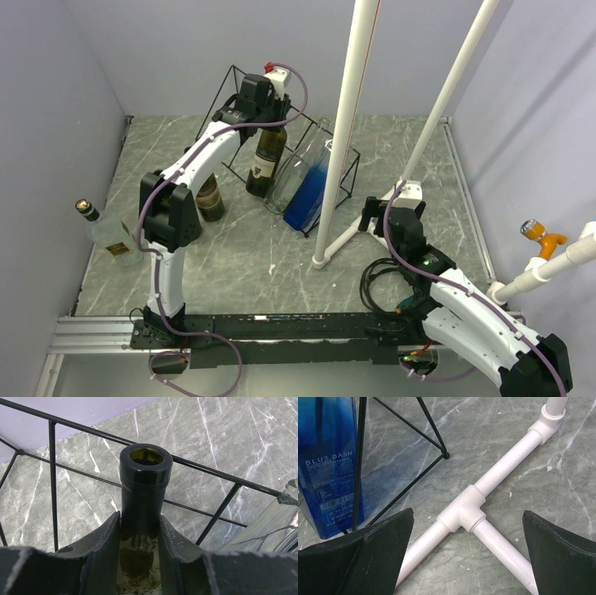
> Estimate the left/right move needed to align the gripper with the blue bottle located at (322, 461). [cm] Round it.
15 cm left.
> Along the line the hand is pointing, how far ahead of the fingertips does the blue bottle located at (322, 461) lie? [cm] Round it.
6 cm.
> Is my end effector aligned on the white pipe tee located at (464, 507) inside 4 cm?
No.
